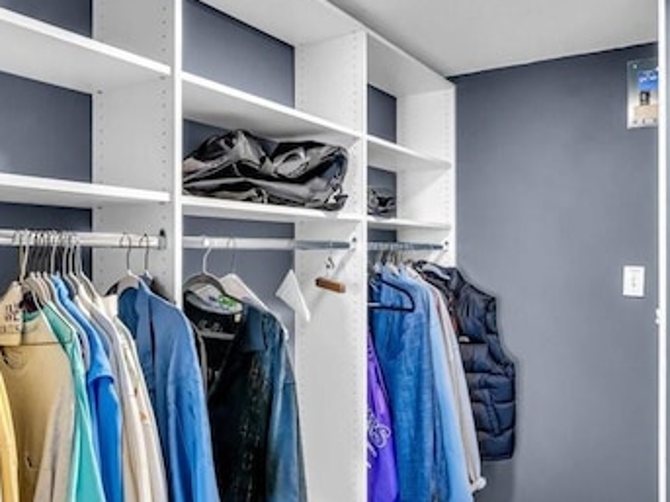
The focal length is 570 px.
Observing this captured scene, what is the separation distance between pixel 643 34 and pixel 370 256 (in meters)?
1.52

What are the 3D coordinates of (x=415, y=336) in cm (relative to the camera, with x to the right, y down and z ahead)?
(32, 34, 223)

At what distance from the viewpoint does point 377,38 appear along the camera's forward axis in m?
2.22

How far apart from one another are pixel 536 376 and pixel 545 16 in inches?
64.6

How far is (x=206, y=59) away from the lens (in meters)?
1.89

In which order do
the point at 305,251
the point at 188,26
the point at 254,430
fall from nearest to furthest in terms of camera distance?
1. the point at 254,430
2. the point at 188,26
3. the point at 305,251

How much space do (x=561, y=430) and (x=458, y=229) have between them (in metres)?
1.11

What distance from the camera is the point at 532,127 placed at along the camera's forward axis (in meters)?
2.78

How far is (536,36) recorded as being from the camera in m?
2.42

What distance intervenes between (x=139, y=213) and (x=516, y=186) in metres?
1.97

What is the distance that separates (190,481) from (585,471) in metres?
2.11

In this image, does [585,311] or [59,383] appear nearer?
[59,383]

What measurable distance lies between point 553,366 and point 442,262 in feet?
2.44

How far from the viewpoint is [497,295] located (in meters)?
2.88

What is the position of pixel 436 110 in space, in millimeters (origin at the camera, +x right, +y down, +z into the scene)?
(540, -740, 2985)

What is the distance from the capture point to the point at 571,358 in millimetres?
2687

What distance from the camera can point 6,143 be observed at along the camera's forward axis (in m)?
1.39

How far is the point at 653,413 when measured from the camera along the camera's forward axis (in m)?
2.49

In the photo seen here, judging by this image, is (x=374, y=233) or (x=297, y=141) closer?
(x=297, y=141)

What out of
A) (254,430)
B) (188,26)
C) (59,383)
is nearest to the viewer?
(59,383)

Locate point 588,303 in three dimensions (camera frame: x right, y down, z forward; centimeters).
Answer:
(120, 25, 265)

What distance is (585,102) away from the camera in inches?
104
